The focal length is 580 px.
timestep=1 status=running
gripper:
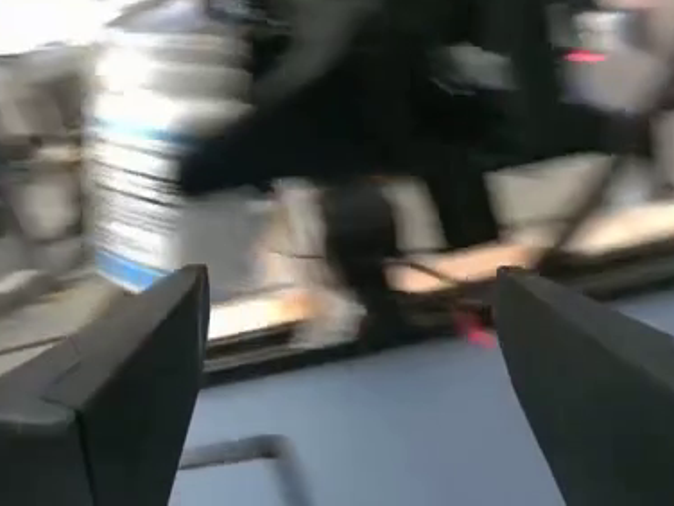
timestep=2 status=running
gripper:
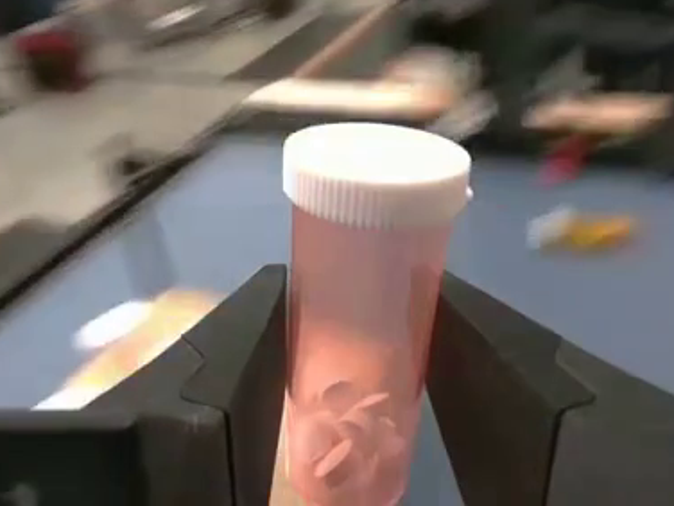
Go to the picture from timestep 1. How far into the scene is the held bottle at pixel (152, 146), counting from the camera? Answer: 6.8 inches
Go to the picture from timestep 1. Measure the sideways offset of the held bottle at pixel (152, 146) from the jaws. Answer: 2.1 inches left
